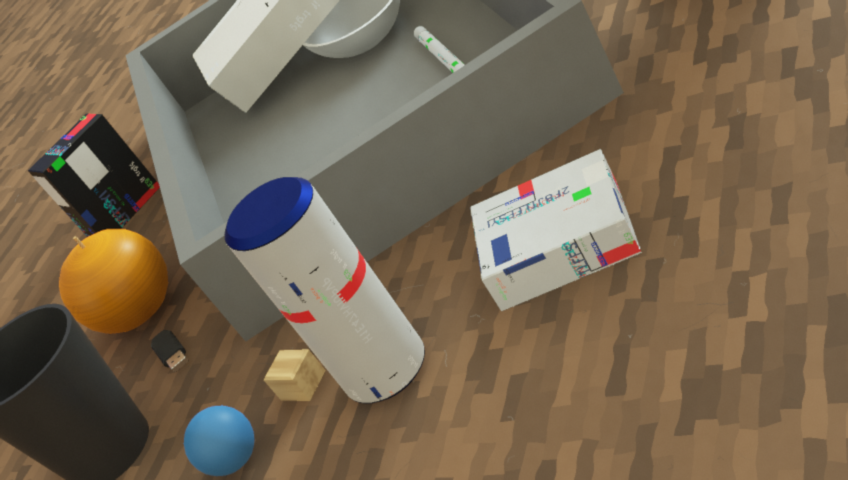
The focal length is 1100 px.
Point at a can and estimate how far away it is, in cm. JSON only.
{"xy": [325, 288], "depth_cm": 56.5}
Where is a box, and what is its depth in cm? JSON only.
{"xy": [95, 176], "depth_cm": 91.2}
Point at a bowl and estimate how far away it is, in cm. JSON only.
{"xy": [350, 21], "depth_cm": 99.2}
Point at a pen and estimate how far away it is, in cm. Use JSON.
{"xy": [438, 49], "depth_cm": 86.7}
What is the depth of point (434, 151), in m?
0.70
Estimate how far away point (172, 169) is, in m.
0.79
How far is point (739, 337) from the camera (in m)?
0.53
